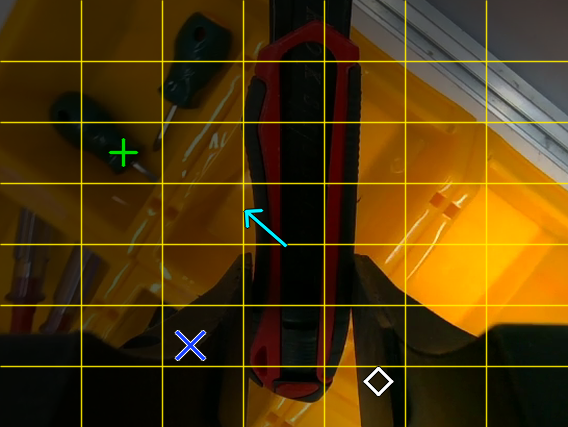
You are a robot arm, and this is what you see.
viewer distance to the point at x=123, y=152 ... 27.2 centimetres
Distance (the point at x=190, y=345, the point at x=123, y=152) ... 22.5 centimetres
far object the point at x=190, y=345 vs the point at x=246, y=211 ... the point at x=246, y=211
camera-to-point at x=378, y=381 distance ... 8.2 centimetres
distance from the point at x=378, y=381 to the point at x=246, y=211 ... 22.0 centimetres
